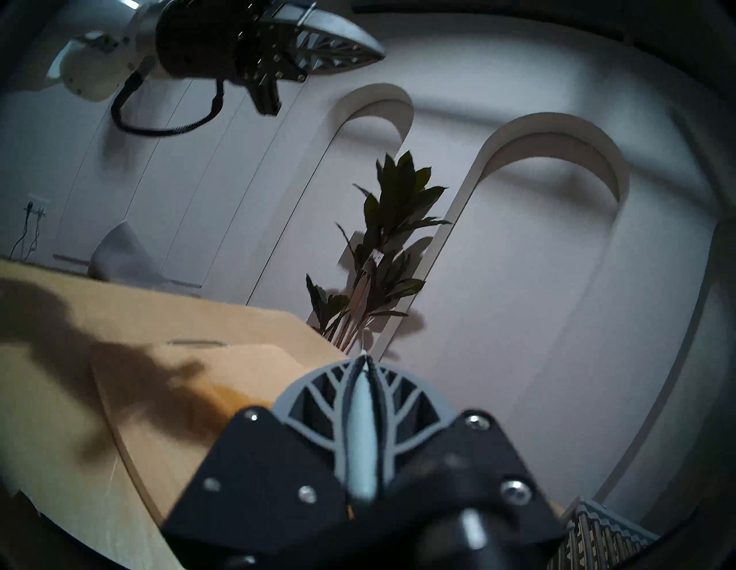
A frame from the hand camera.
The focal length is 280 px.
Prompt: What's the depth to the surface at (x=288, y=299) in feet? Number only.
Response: 7.1

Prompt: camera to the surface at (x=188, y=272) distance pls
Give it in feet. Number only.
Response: 7.6

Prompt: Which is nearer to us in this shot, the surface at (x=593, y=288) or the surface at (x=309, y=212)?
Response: surface at (x=593, y=288)

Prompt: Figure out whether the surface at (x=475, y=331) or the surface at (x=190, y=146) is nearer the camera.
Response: surface at (x=475, y=331)

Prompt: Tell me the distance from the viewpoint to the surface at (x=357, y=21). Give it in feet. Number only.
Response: 7.4

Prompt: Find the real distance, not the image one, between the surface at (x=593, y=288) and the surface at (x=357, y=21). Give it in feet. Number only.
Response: 9.7

